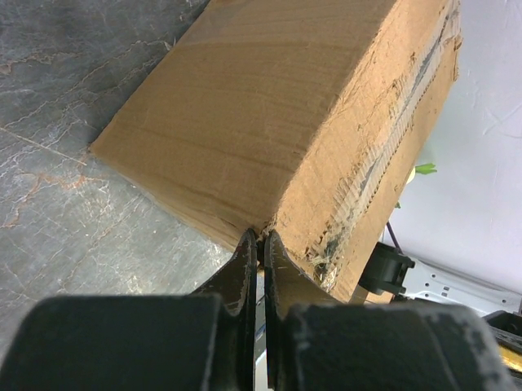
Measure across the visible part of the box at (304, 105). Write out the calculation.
Actual size ≈ 21.9 cm
Edge pixels: (177, 44), (414, 159)
Apparent size = √((414 − 177)² + (159 − 44)²) = 263 px
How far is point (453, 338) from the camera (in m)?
0.031
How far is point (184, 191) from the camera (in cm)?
16.5
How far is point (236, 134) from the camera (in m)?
0.164
